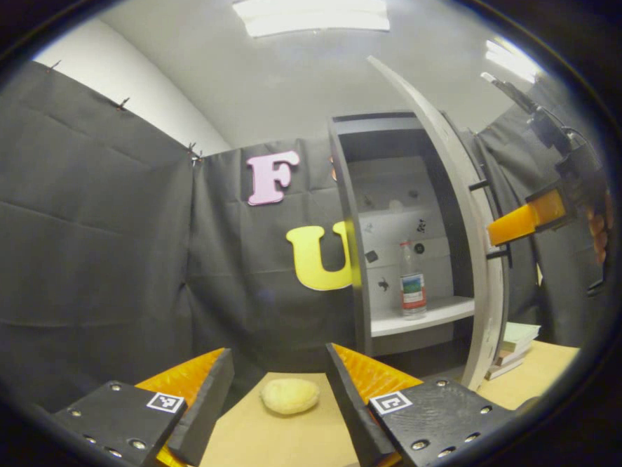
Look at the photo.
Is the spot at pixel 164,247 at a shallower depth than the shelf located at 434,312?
no
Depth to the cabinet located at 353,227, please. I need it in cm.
51.7 centimetres
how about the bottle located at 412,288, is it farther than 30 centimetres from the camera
yes
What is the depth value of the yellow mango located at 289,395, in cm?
50.2 centimetres
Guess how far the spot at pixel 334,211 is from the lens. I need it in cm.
104.7 centimetres
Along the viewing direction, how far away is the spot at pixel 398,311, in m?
0.647 metres
